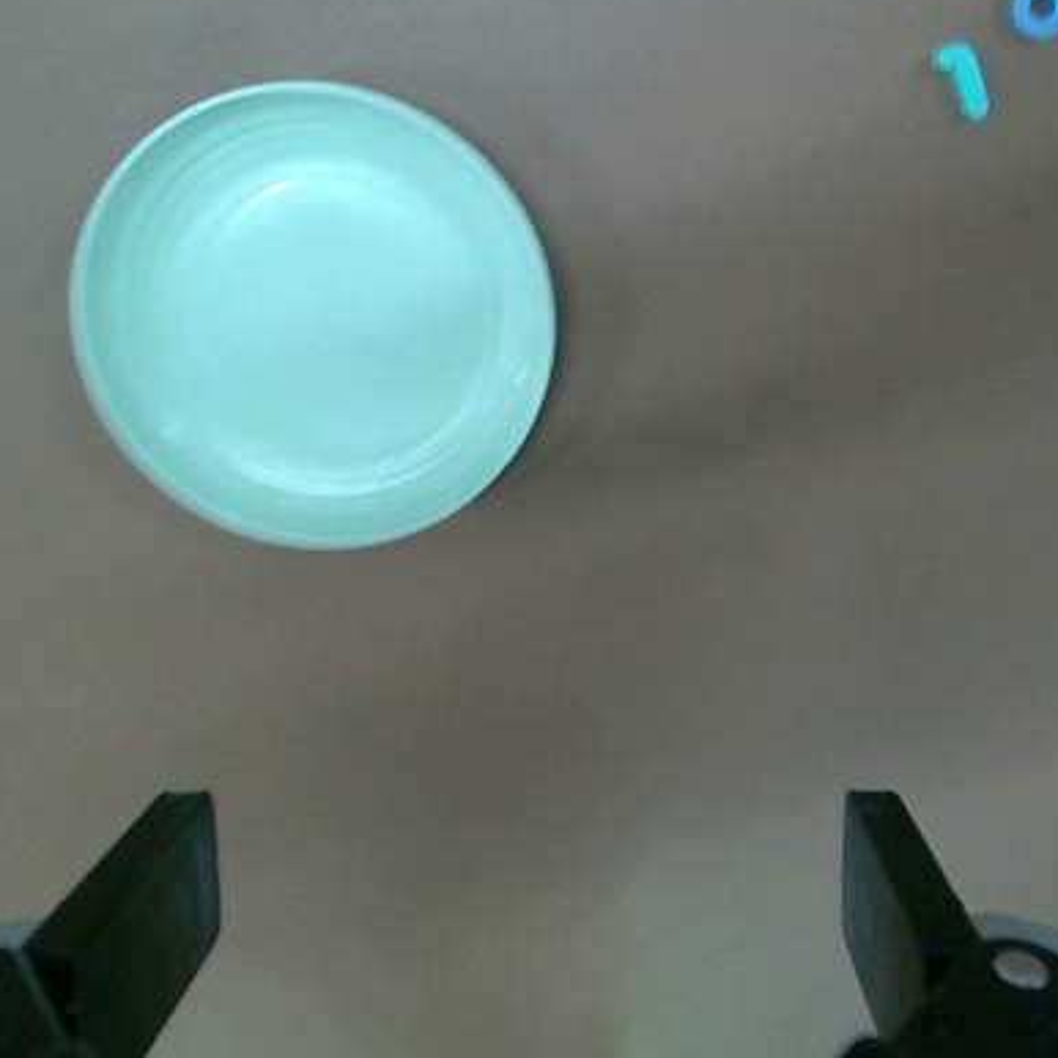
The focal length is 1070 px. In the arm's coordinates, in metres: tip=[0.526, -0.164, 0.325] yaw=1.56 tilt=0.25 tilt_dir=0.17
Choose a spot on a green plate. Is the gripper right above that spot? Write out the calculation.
Green plate: at (313, 316)
Spot straight below the gripper: (542, 328)
Gap right in the picture ≈ -0.099 m
Gap up in the picture ≈ 0.004 m
Picture right, in the arm's axes = (cos(yaw), sin(yaw)) = (cos(1.56), sin(1.56)) = (0.011, 1.000)
Picture up, in the arm's axes = (-sin(yaw), cos(yaw)) = (-1.000, 0.011)
Move = gap right × picture right + gap up × picture up = -0.099 × (0.011, 1.000) + 0.004 × (-1.000, 0.011) = (-0.005, -0.099) m
New position = tip + move = (0.526, -0.164) + (-0.005, -0.099) = (0.521, -0.263) m
Distance to move = √((-0.005)² + (-0.099)²) = 0.099 m
Lined up (within 0.02 m)? 0.099 ≥ 0.02, so no
